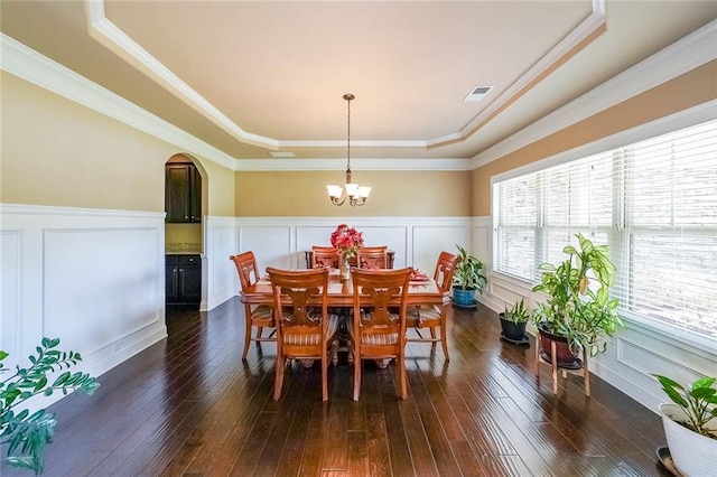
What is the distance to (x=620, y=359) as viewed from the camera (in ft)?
8.79

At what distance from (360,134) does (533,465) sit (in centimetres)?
411

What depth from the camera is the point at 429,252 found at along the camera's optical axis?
236 inches

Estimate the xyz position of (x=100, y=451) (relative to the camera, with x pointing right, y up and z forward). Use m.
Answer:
(-1.55, -1.28, 1.94)

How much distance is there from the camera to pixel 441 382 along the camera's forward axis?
9.20 ft

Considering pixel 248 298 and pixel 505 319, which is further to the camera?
pixel 505 319

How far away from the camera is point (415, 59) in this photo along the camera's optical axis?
2.62m

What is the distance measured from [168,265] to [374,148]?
3.76m

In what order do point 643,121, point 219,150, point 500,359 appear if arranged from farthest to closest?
point 219,150
point 500,359
point 643,121

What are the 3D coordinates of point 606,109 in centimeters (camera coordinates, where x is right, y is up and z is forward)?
(215, 112, 280)

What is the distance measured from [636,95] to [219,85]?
3.54 m

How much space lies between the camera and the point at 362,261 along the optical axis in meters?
4.25

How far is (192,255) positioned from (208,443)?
141 inches

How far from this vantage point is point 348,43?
2.36 meters

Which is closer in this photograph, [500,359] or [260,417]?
[260,417]

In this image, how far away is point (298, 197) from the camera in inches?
235

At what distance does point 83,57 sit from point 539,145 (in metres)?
4.37

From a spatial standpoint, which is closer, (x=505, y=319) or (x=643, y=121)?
(x=643, y=121)

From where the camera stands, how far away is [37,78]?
7.64 ft

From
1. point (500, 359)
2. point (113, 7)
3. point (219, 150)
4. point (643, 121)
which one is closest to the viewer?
point (113, 7)

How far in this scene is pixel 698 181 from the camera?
2.14 metres

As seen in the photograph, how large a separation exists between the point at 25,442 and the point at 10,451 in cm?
5

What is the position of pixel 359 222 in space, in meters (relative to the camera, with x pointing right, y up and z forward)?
(0.01, 0.30, 5.96)
